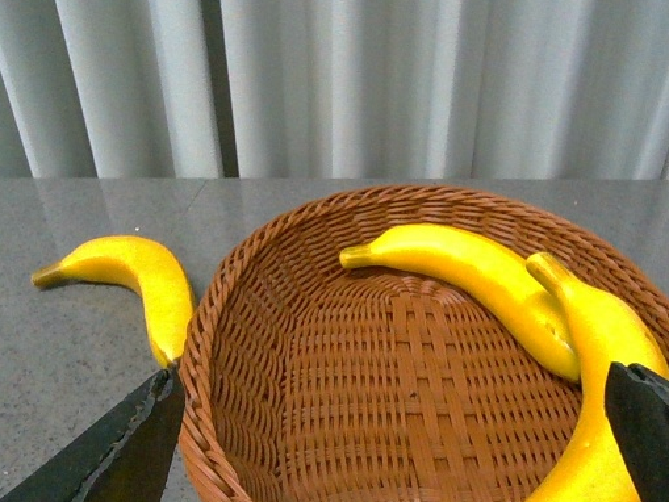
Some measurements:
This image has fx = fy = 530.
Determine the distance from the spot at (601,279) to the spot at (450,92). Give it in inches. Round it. about 13 in
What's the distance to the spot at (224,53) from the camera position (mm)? about 589 mm
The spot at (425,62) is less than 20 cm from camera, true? nope
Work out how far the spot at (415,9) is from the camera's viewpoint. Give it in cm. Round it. about 57 cm
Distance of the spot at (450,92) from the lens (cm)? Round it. about 59 cm
